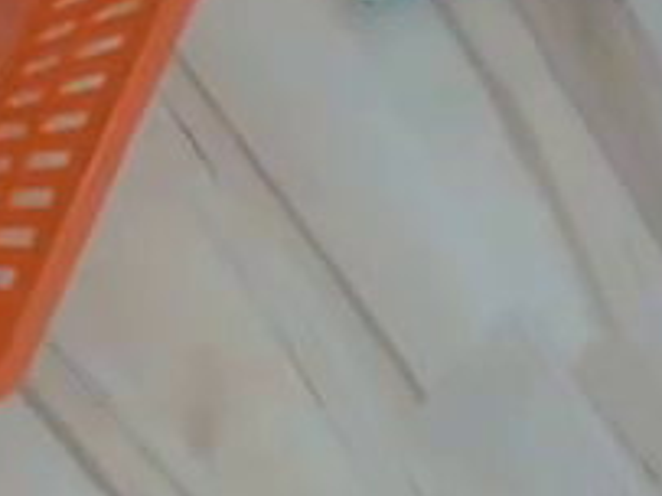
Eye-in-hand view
Along the camera's viewing axis, the spot at (242,269) is 233 mm out.
Seen from the camera, the spot at (591,230) lies at a depth of 282 mm.
Relative to the camera, the spot at (503,190) sits at a depth of 269 mm.
